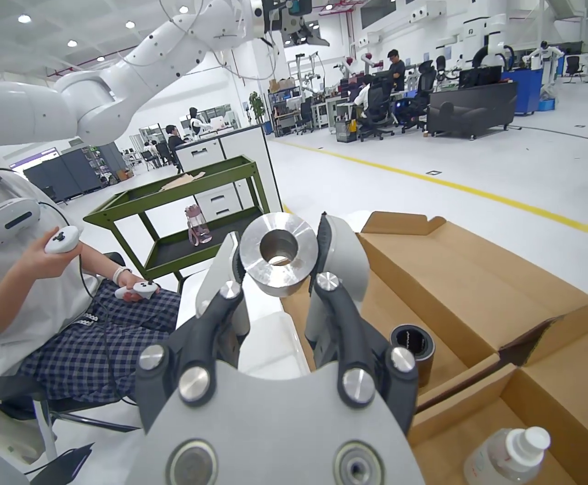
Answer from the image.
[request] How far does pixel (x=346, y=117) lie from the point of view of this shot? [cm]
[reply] around 433 centimeters
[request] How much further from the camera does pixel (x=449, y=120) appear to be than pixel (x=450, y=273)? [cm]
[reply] around 271 centimeters
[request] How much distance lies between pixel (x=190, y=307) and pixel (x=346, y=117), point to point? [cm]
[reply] around 479 centimeters
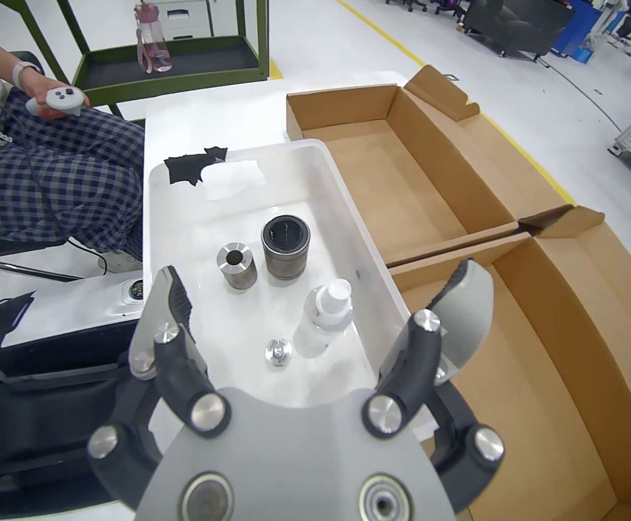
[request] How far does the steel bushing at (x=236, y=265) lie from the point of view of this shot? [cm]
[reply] around 25 centimeters
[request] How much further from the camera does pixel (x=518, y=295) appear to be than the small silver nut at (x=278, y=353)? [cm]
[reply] around 8 centimeters
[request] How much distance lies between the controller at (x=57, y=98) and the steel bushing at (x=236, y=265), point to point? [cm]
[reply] around 57 centimeters
